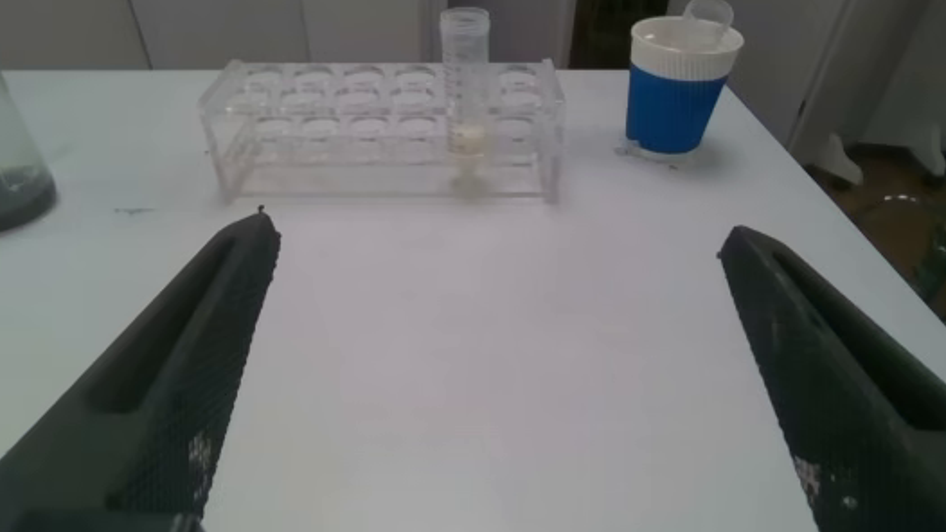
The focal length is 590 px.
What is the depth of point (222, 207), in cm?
40.9
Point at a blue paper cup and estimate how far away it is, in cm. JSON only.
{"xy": [677, 76], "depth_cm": 40.7}
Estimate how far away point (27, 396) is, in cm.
28.3
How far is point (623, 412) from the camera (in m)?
0.275
